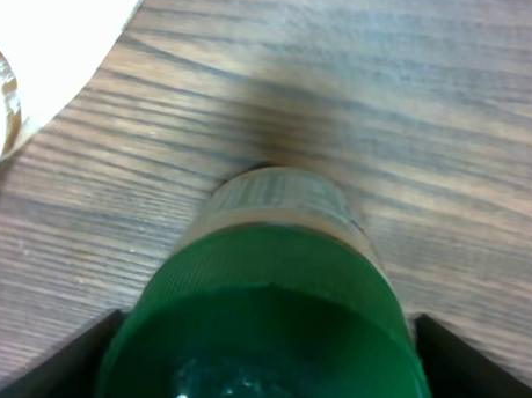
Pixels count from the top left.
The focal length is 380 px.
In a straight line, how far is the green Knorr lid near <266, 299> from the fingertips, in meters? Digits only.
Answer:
0.042
